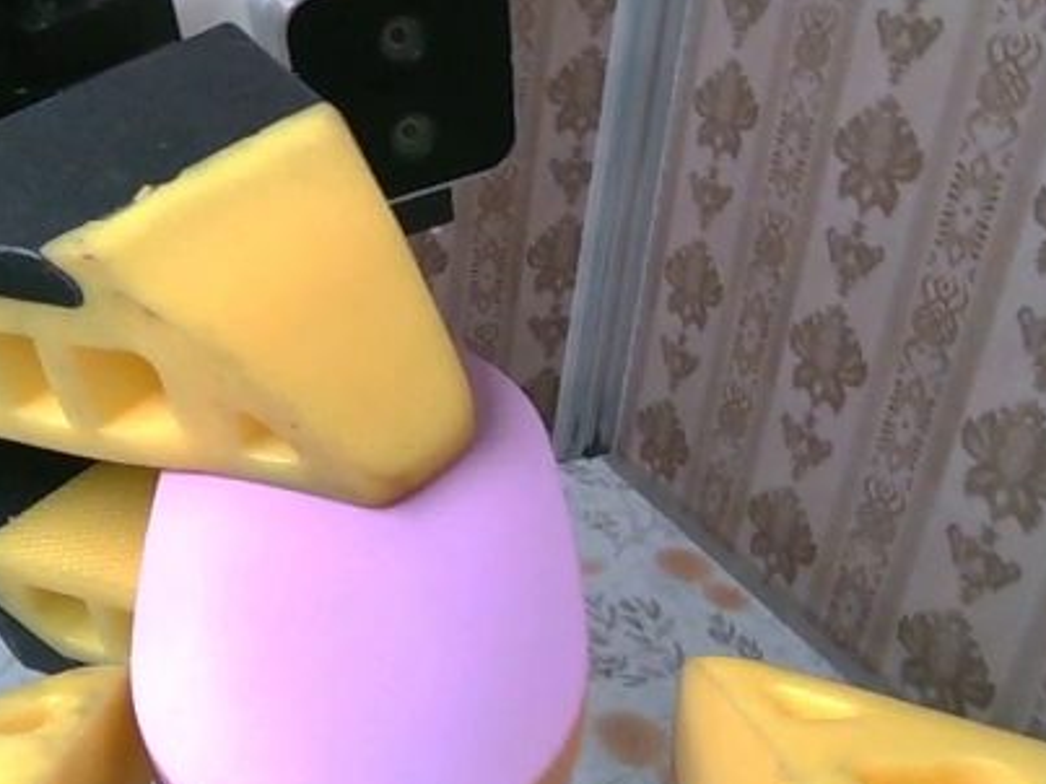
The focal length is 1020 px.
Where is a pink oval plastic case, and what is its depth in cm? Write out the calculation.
Position in the image: (362, 676)
Opposite edges: (152, 758), (579, 596)
Apparent size = sqrt((579 - 152)**2 + (758 - 596)**2) = 457 px
True size ~ 3.8 cm
Distance from the camera = focal length * true size / apparent size = 1020 * 3.8 / 457 = 8.5 cm
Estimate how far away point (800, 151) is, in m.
0.68
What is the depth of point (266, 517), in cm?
9.3
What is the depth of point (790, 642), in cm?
64.0
